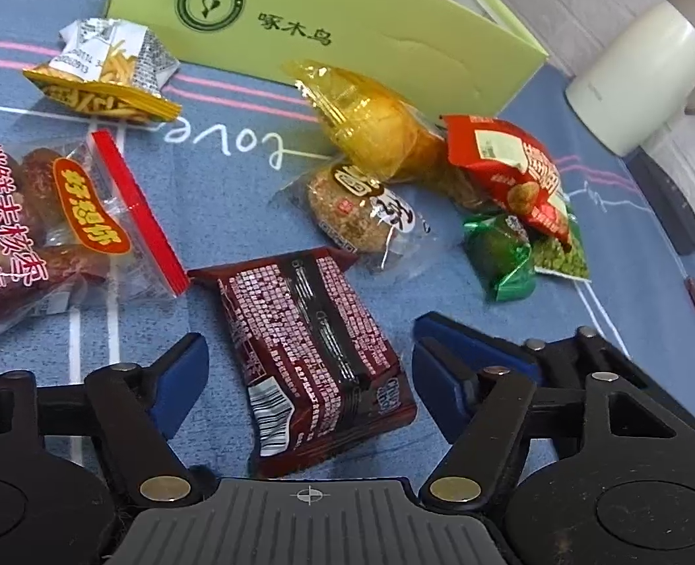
So how far away from us is the spot at pixel column 221, row 450 in this picture, in mm? A rough figure will do. Leave out the unit.
153
How far does the spot at pixel column 271, row 298 lie from the point of view of this shot, in mm? A rough figure will do. Leave out the unit.
166
nearer the camera? the spot at pixel column 572, row 295 or the spot at pixel column 134, row 310
spot at pixel column 134, row 310
Which sits closer to the camera, the spot at pixel column 24, row 404 or the spot at pixel column 263, row 459, in this frame?
spot at pixel column 24, row 404
Determine the distance from the spot at pixel column 263, row 459 to the spot at pixel column 134, row 310. Give it in mm. A rough figure will do. Leave out the unit.
68
If I drew a straight line from the spot at pixel column 271, row 298 to the spot at pixel column 221, row 450, how long would it be, in mm? A rough figure will do. Leave out the unit.
55
